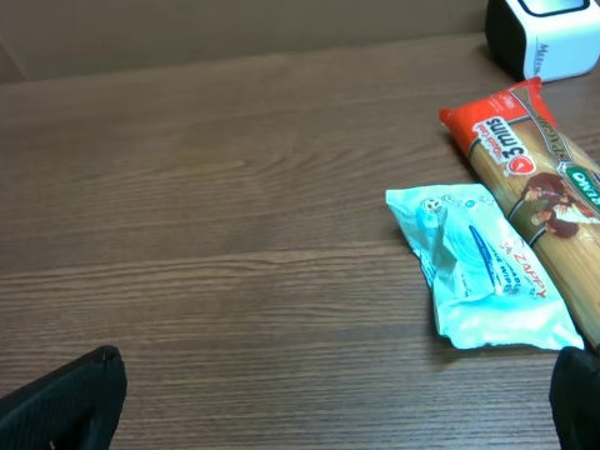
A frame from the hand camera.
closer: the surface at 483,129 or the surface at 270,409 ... The surface at 270,409.
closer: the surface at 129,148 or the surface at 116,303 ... The surface at 116,303.
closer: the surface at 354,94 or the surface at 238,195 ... The surface at 238,195.
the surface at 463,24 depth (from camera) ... 0.556 metres.
